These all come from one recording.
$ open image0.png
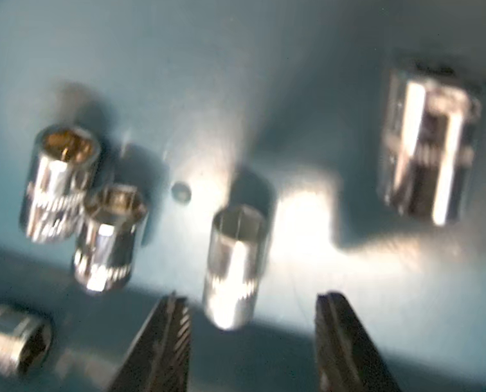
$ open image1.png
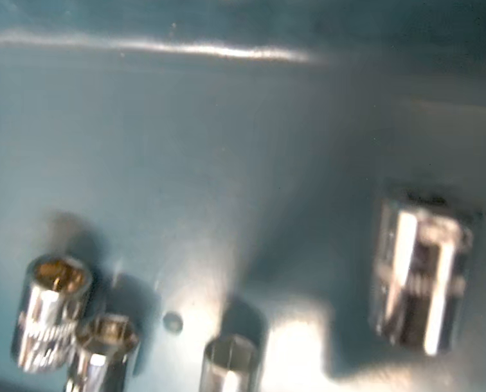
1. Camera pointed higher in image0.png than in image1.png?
No
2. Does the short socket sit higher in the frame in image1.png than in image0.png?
No
